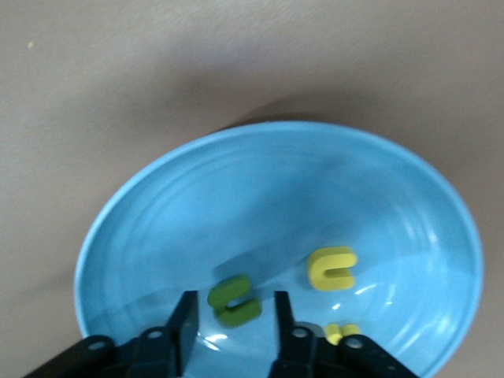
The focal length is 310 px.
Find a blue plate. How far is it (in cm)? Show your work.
Position in the image: (158, 205)
Edges: (81, 250), (480, 248)
Span in pixels = √((480 − 81)² + (250 − 248)²) = 399 px
True span ≈ 17.7 cm
Depth = focal length × true span ÷ span in pixels = 310 × 17.7 ÷ 399 = 13.8 cm
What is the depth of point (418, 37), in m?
0.126
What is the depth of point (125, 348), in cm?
11.5
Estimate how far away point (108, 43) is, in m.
0.122
